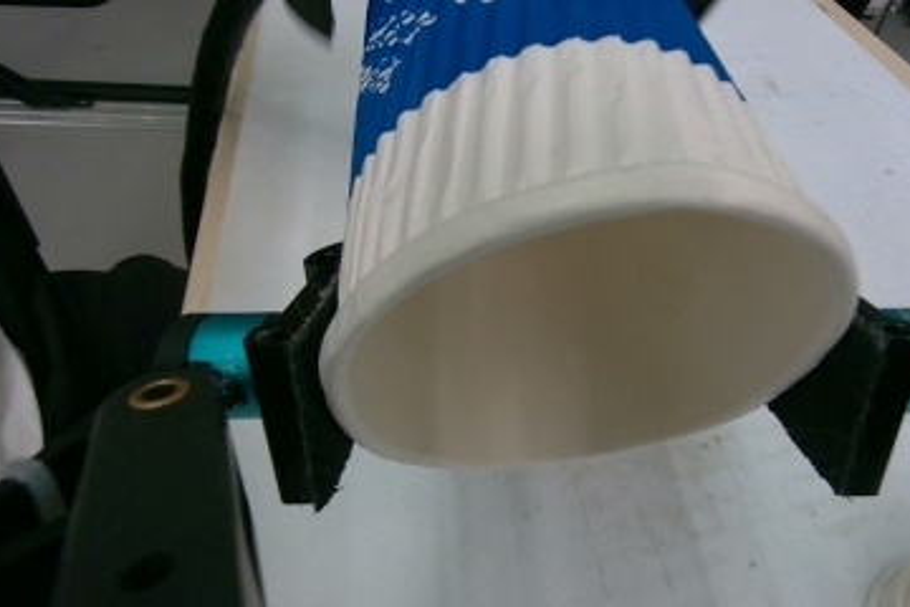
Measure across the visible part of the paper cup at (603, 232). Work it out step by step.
Actual size ≈ 6.5 cm
Opposite edges: (347, 232), (837, 232)
Apparent size = 837 − 347 = 490 px
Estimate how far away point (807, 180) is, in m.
0.35
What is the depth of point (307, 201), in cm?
28.6
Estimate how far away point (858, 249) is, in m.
0.32
